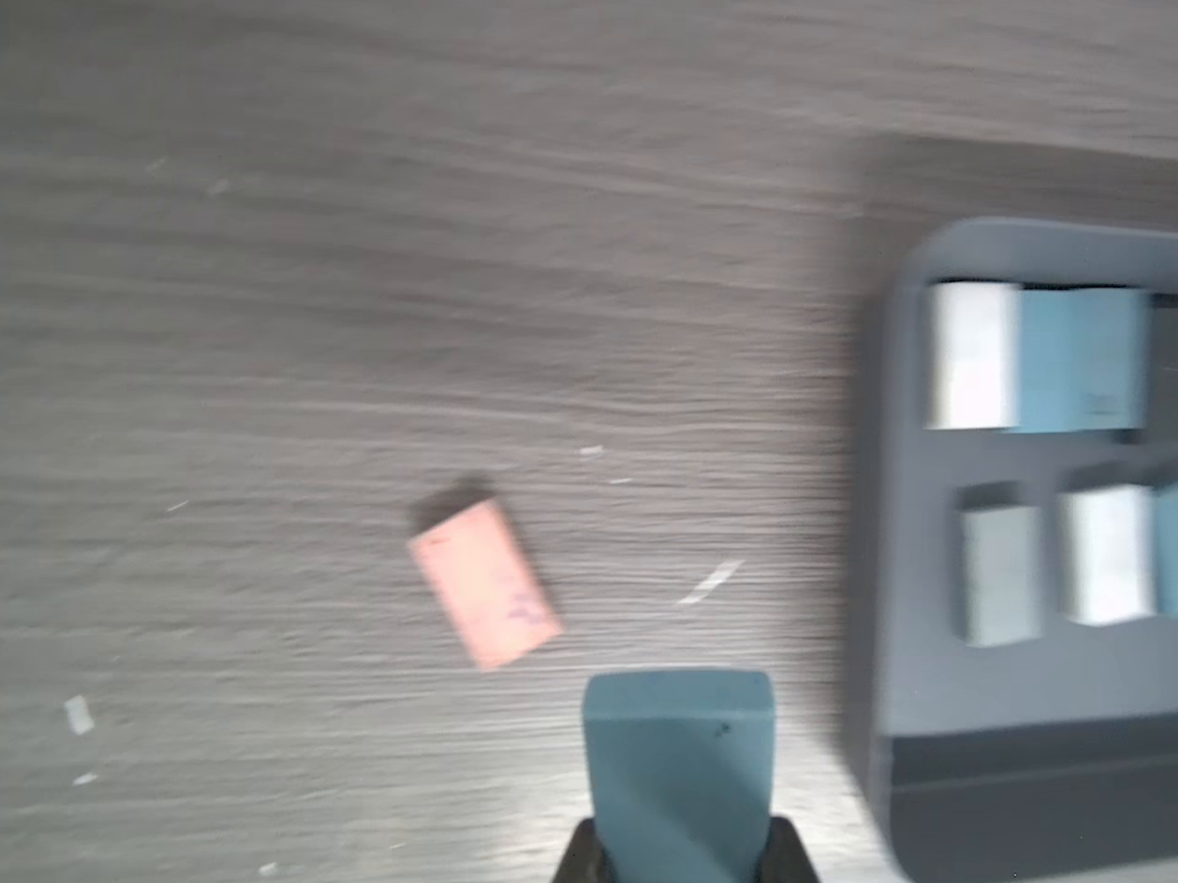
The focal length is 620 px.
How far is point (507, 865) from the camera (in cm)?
20.4
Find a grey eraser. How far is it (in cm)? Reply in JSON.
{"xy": [1003, 605], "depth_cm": 21.7}
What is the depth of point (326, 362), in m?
0.178
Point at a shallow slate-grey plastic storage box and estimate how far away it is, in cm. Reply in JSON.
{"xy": [1090, 747], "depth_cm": 24.0}
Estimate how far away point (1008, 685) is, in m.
0.231
